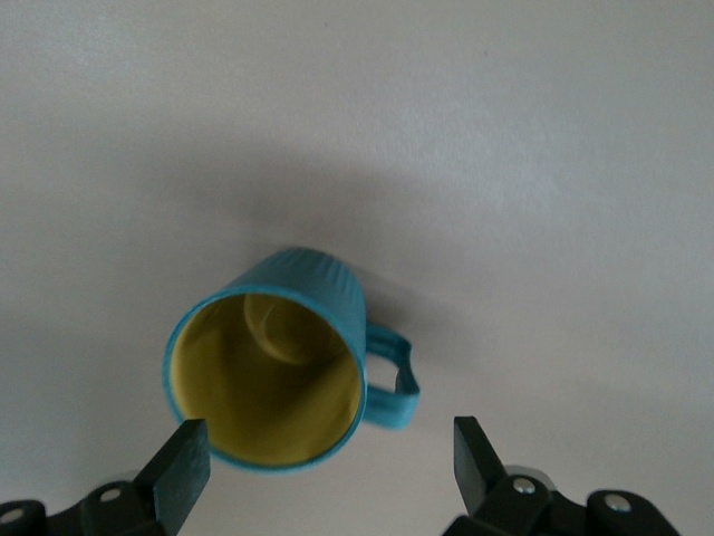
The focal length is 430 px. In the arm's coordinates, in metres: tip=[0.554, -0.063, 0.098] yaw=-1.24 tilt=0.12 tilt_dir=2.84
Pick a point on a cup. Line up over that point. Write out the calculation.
Cup: pixel (266, 356)
Where the gripper would land: (352, 331)
Offset right in the picture: about -0.053 m
Offset up in the picture: about -0.015 m
Picture right, in the arm's axes = (cos(yaw), sin(yaw)) = (cos(-1.24), sin(-1.24)) = (0.325, -0.946)
Picture up, in the arm's axes = (-sin(yaw), cos(yaw)) = (0.946, 0.325)
Move = offset right * picture right + offset up * picture up = -0.053 * (0.325, -0.946) + (-0.015) * (0.946, 0.325) = (-0.031, 0.045) m
New position = tip + move = (0.554, -0.063) + (-0.031, 0.045) = (0.523, -0.018) m
Distance to move = sqrt((-0.031)^2 + 0.045^2) = 0.055 m
Lined up to begin with (within 0.02 m)? 0.055 >= 0.02, so no
